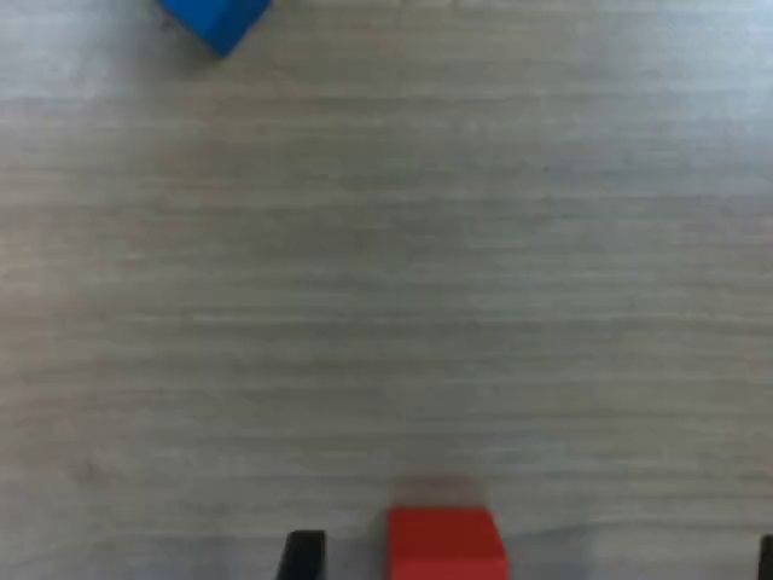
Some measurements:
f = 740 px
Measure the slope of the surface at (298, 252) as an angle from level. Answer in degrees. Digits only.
0
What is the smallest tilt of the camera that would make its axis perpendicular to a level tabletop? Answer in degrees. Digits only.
9
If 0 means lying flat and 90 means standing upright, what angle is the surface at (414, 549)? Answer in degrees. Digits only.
88
